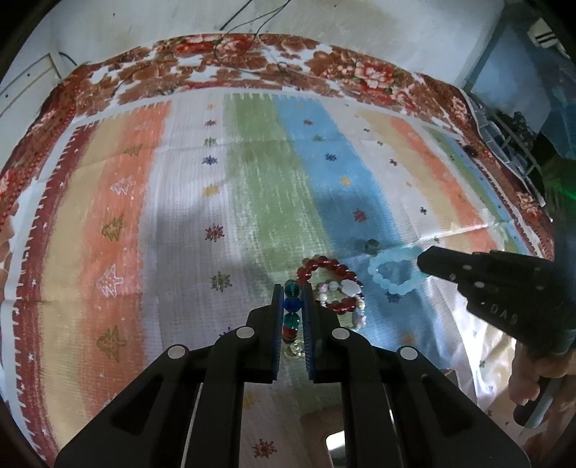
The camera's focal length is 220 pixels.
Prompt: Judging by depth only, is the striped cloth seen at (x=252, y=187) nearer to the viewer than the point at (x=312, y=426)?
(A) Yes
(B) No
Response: (B) No

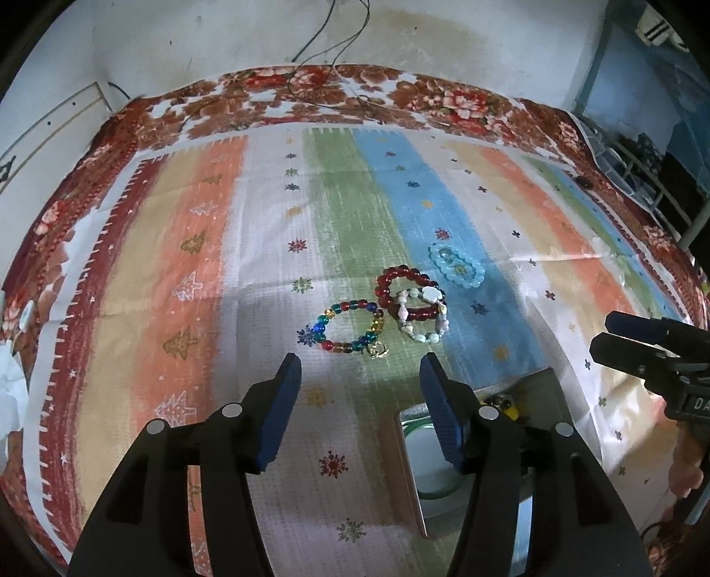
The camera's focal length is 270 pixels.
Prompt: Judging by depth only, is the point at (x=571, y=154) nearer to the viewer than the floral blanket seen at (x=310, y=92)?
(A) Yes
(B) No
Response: (B) No

